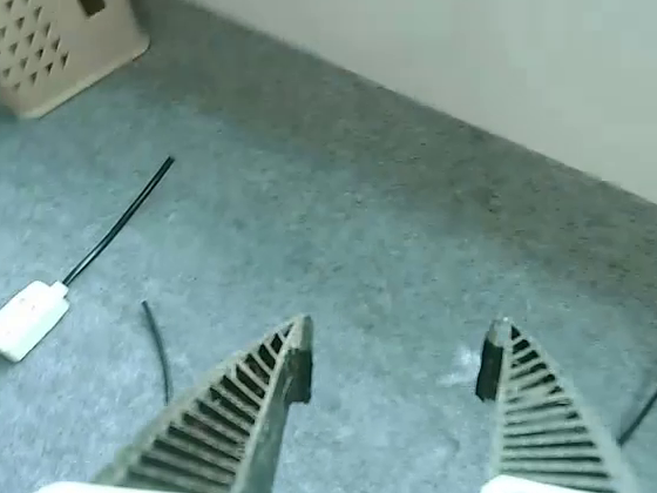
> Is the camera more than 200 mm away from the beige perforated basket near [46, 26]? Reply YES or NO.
YES
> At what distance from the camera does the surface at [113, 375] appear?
370 mm
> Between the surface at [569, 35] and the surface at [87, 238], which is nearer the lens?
the surface at [569, 35]
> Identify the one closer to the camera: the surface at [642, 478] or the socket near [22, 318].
the surface at [642, 478]
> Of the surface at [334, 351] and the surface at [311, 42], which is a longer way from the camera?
the surface at [311, 42]
